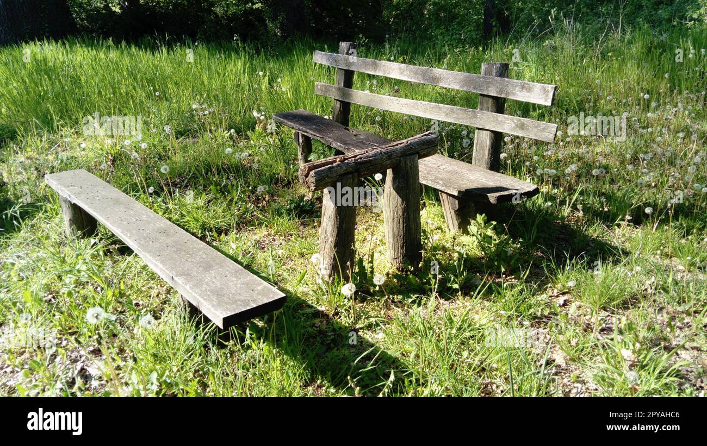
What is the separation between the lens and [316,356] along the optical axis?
300 centimetres

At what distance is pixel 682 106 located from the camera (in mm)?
5340

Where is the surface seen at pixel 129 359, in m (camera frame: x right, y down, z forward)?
(-1.12, 0.68, 2.78)

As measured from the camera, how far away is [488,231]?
3701mm

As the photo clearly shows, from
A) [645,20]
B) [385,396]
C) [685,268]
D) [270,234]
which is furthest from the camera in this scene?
[645,20]

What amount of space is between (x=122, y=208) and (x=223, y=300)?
1.56 meters

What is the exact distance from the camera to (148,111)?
581 centimetres

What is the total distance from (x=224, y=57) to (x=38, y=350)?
4802mm

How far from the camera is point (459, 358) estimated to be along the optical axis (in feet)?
9.37

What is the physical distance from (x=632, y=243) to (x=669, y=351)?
1.12m

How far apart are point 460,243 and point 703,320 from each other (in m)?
1.52

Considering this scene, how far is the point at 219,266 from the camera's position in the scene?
9.53ft

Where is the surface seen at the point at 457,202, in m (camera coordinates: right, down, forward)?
(0.70, -0.14, 3.79)

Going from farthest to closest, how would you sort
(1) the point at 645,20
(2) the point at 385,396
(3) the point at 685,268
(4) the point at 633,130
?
(1) the point at 645,20, (4) the point at 633,130, (3) the point at 685,268, (2) the point at 385,396

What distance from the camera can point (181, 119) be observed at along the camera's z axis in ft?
18.6

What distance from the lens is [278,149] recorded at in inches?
205

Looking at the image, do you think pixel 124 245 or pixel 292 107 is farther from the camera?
pixel 292 107

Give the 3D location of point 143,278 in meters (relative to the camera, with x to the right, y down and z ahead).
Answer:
(-1.35, 0.36, 3.59)

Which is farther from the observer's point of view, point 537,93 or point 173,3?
point 173,3

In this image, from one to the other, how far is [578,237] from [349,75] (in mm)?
2625

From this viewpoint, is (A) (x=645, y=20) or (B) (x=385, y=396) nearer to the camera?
(B) (x=385, y=396)

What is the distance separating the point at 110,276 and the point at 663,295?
11.0ft

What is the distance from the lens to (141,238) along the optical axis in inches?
128
